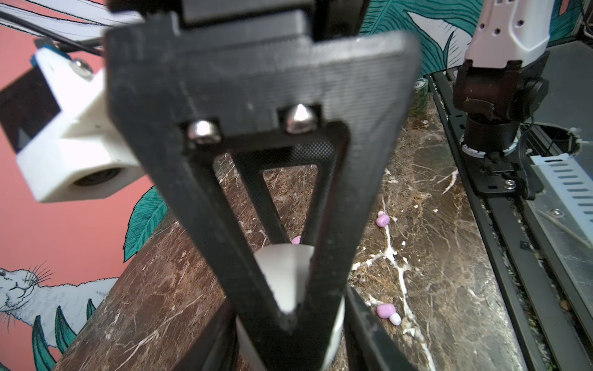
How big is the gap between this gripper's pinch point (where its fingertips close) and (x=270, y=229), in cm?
4.0

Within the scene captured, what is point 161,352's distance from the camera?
336 millimetres

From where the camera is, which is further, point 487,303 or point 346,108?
point 487,303

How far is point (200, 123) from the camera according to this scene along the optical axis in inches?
1.76

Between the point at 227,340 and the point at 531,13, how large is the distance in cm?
38.0

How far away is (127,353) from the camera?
358 millimetres

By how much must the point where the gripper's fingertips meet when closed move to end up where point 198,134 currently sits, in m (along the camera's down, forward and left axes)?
(-0.060, -0.049, 0.019)

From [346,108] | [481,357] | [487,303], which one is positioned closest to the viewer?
[346,108]

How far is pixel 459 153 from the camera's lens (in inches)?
14.57

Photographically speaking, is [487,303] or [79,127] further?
[487,303]

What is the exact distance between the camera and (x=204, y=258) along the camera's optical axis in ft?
0.164

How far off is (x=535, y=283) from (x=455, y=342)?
0.356ft

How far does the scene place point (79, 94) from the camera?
0.078m

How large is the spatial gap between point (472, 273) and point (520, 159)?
0.195m

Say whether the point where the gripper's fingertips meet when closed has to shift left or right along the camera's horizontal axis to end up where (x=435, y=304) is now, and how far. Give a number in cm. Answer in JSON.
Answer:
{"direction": "right", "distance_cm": 17.4}

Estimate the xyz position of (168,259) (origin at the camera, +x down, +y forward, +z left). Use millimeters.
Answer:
(172, 478, 280)

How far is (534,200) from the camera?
0.281 meters

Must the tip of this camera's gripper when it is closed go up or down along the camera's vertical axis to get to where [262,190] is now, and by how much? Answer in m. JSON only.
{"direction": "up", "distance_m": 0.044}

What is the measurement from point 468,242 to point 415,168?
0.492 feet

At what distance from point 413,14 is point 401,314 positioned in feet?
2.057

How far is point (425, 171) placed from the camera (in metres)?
0.378

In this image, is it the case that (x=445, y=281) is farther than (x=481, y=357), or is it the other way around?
(x=445, y=281)

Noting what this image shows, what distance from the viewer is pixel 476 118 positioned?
31.9 cm

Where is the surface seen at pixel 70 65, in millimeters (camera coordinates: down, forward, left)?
(-42, 83, 88)

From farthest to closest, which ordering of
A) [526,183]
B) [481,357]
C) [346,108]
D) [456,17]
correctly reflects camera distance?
1. [456,17]
2. [526,183]
3. [481,357]
4. [346,108]

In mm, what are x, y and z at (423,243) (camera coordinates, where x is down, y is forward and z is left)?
(86, 299, -192)

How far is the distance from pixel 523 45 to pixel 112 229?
817 mm
